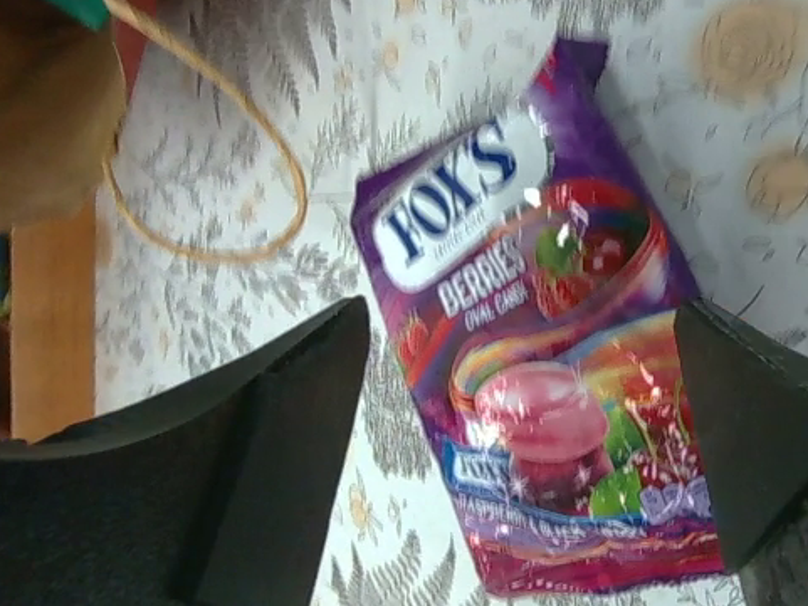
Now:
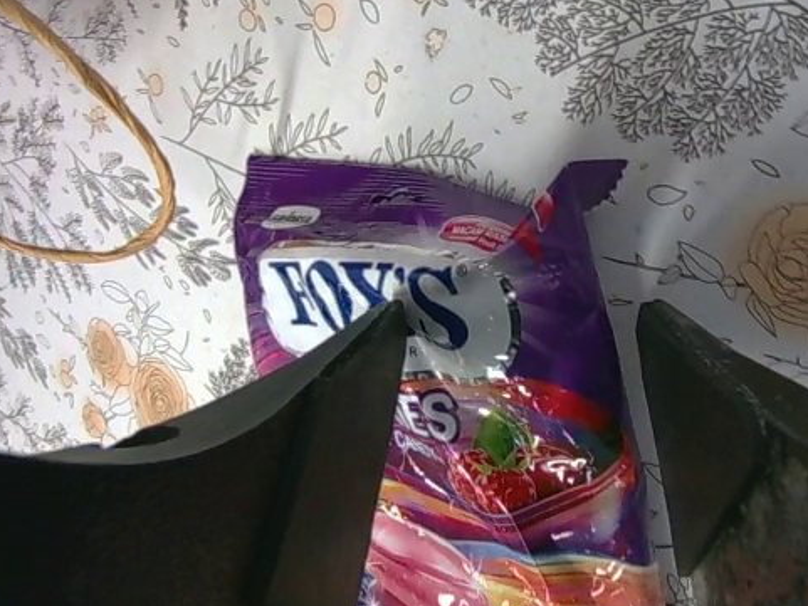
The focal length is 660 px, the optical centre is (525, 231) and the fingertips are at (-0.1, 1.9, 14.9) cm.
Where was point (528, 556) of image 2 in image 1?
[607, 335]
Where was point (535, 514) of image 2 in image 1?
[601, 301]
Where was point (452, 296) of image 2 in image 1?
[501, 142]
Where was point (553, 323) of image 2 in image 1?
[574, 134]
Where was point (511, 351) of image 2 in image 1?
[549, 166]
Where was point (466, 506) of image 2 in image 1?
[555, 323]
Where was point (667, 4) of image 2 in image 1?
out of view
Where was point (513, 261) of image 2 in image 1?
[536, 96]
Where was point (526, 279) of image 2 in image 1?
[548, 106]
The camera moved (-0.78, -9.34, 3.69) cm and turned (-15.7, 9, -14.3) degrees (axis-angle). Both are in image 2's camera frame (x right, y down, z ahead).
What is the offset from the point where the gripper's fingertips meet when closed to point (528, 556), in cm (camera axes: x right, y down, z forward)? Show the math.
Match in image 1: (607, 335)
Lens distortion: small
Without the rotation = (607, 335) rotated by (15.7, -9, 14.3) degrees = (498, 158)
Parallax in y = 158 - 556 = -398 px
Pixels from centre = 158 - 231 = -73 px
Depth = (focal length * move down - pixels from centre * move ahead) / parallax = (660 * (-9.34) - (-73) * 3.69) / (-398) = (-6164.4 - (-269.37)) / (-398) = -5895.03 / (-398) = 14.8 cm
Right of the camera = (x - centre x) * depth / focal length = (528 - 525) * 14.8 / 660 = 0.1 cm
Down from the camera = (y - centre y) * depth / focal length = (556 - 231) * 14.8 / 660 = 7.3 cm
From the fingertips = (right, down, depth) - fingertips = (0.1, 7.3, 14.8) - (-0.1, 1.9, 14.9) = (0.2, 5.4, -0.1) cm
Between the fingers? no
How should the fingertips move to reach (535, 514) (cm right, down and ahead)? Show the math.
Match in image 1: (601, 301)
Lens distortion: small
Without the rotation = (601, 301) rotated by (15.7, -9, 14.3) degrees = (501, 124)
Parallax in y = 124 - 514 = -390 px
Pixels from centre = 124 - 231 = -107 px
Depth = (focal length * move down - pixels from centre * move ahead) / parallax = (660 * (-9.34) - (-107) * 3.69) / (-390) = (-6164.4 - (-394.83)) / (-390) = -5769.57 / (-390) = 14.8 cm
Right of the camera = (x - centre x) * depth / focal length = (535 - 525) * 14.8 / 660 = 0.2 cm
Down from the camera = (y - centre y) * depth / focal length = (514 - 231) * 14.8 / 660 = 6.3 cm
From the fingertips = (right, down, depth) - fingertips = (0.2, 6.3, 14.8) - (-0.1, 1.9, 14.9) = (0.3, 4.4, -0.1) cm
Between the fingers? no
